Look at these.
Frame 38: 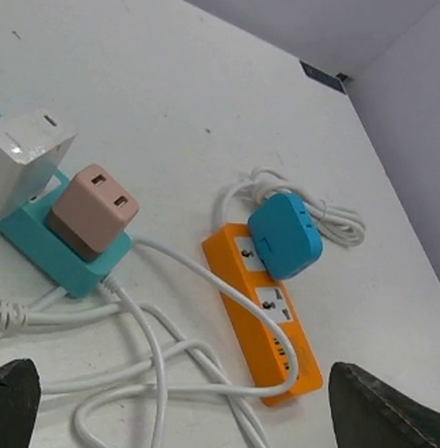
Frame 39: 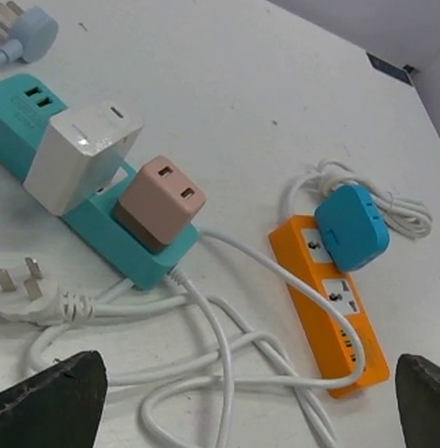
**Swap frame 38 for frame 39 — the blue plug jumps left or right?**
Right

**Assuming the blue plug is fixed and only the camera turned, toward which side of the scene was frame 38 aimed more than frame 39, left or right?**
Right

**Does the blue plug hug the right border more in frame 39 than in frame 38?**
Yes

